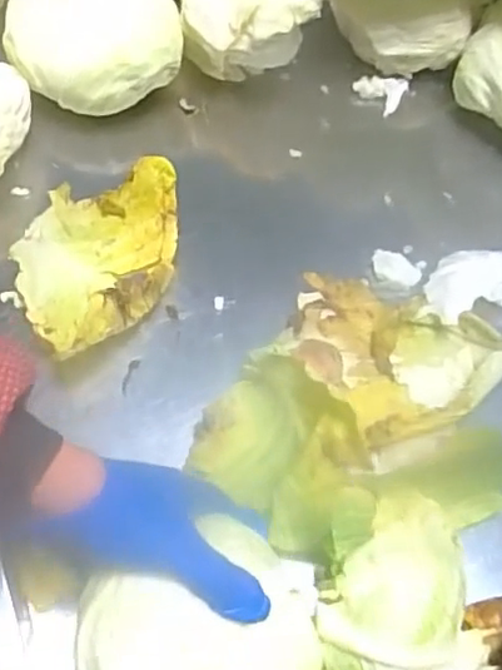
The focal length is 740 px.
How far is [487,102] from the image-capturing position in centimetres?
60.9

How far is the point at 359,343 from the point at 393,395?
4.4 cm

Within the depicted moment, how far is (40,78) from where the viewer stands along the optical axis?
59.5 centimetres

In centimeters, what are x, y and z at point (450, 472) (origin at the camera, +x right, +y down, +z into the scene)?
(11.7, 8.1, 45.7)

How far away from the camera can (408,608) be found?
41.7cm

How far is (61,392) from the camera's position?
1.729 ft

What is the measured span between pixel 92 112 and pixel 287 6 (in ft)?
0.599

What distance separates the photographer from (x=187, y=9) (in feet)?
1.988

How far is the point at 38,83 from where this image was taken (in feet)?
1.972

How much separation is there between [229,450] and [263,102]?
33.3cm

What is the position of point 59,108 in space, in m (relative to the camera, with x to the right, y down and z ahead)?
(-0.172, -0.202, 0.635)

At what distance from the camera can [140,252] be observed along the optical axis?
0.575 m

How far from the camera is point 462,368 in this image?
54.1 cm

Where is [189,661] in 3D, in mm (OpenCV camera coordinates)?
(-32, 160, 371)

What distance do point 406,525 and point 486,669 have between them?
92mm

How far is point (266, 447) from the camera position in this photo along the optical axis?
50.3cm
